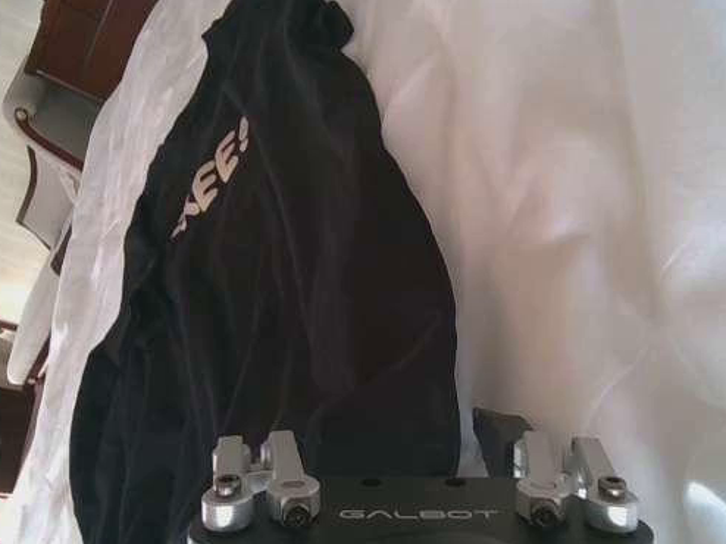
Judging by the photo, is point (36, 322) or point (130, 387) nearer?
point (130, 387)

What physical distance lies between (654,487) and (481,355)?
86 mm

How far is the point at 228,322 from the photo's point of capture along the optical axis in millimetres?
445

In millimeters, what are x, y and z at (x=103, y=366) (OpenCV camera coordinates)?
(-258, 95, 572)

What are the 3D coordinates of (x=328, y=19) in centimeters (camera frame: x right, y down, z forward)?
(-2.7, -20.1, 46.7)

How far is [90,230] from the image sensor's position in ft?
3.785

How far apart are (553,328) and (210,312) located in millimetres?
327

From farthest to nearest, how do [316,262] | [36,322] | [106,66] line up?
[36,322], [106,66], [316,262]

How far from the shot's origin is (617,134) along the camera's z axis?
0.687 ft

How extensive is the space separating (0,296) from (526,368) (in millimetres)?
4687

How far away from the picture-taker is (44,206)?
364.0 cm

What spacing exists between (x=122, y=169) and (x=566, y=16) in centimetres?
99.8

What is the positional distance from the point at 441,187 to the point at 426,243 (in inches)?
1.16

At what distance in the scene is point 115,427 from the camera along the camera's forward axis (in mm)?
526

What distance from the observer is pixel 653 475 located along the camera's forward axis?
16.6cm

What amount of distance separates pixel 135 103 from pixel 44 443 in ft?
2.225

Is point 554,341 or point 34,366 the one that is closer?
point 554,341

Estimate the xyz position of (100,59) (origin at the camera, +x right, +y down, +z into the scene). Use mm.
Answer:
(-1290, -1044, 2879)

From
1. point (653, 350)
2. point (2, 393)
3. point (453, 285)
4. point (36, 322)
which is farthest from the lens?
point (2, 393)

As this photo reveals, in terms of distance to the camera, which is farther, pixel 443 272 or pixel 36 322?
pixel 36 322

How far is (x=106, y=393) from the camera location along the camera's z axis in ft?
1.834

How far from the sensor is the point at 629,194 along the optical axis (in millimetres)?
199

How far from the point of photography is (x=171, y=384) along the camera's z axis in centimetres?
48.5
